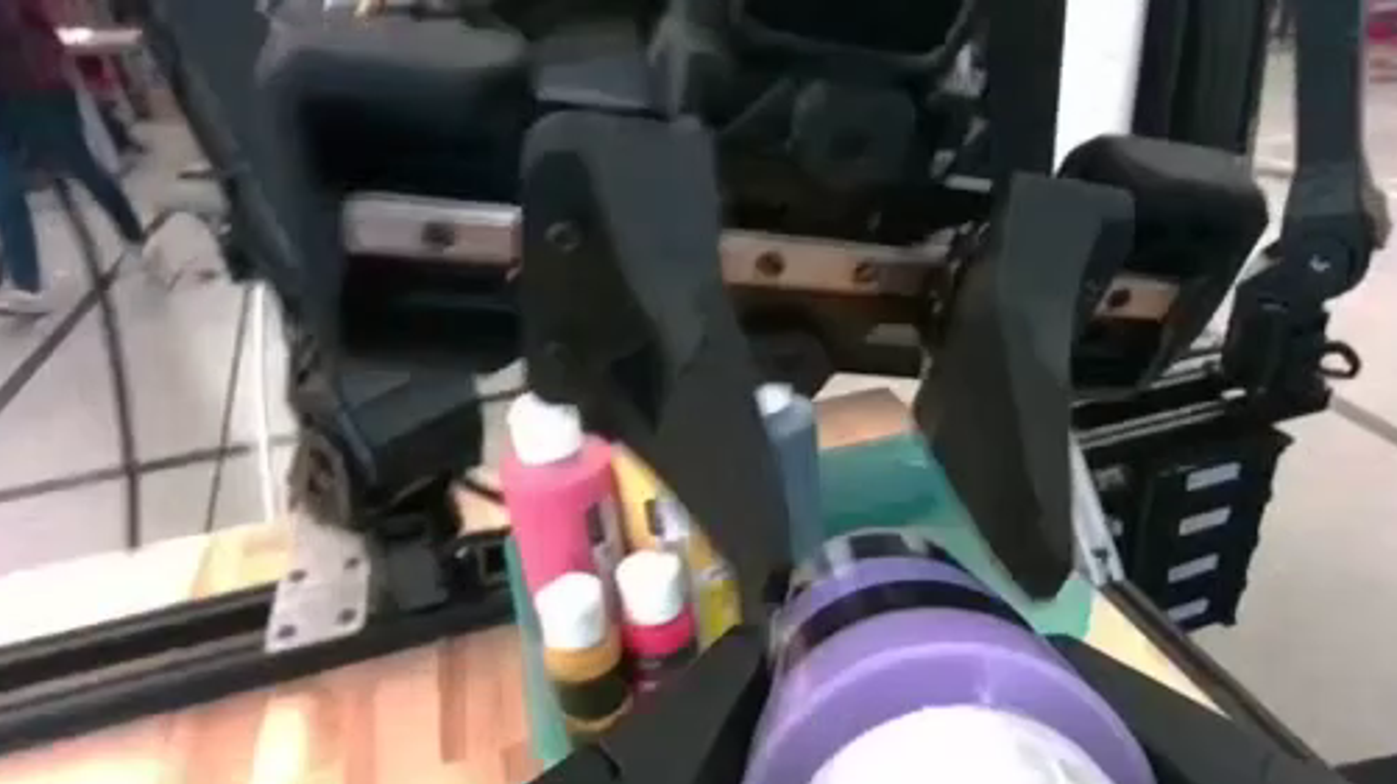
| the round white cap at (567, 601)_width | 2.8 cm. |
